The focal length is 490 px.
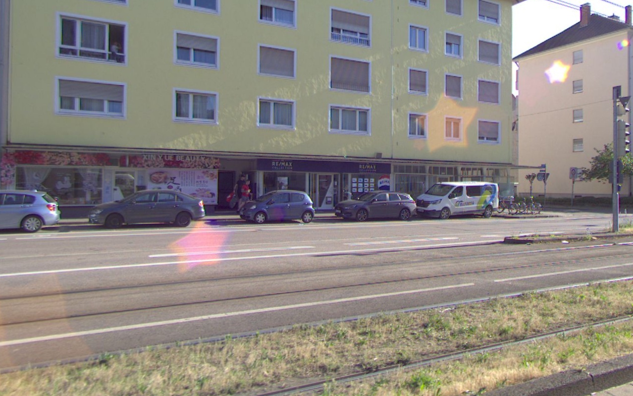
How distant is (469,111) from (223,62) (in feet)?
57.6

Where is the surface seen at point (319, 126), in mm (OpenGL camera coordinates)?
(231, 4058, -28488)

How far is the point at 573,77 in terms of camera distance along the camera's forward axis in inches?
1830

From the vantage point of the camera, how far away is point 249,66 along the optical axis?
26.5m

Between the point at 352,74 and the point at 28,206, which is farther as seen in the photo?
the point at 352,74

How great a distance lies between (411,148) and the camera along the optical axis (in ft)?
103

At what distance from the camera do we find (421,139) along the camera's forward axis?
31786mm

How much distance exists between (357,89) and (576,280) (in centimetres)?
2346

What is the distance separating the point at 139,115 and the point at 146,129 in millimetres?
710

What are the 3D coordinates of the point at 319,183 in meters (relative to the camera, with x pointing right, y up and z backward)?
(0.22, 1.01, -34.22)

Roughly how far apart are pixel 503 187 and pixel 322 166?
15326mm

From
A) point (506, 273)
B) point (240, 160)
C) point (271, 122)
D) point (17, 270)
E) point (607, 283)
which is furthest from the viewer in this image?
point (240, 160)

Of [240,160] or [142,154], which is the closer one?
[142,154]

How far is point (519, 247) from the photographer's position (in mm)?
11222

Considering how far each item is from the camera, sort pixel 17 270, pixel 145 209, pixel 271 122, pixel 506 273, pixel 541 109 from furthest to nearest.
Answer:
pixel 541 109, pixel 271 122, pixel 145 209, pixel 17 270, pixel 506 273

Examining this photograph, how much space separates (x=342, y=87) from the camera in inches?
1144

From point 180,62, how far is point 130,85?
2.68 metres

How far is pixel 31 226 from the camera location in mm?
18276

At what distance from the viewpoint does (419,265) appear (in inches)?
347

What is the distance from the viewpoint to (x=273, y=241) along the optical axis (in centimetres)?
1409

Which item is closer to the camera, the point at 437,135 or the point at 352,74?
the point at 352,74

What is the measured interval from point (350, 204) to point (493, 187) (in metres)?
9.95

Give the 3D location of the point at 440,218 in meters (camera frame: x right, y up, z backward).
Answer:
(6.33, -1.00, -24.63)
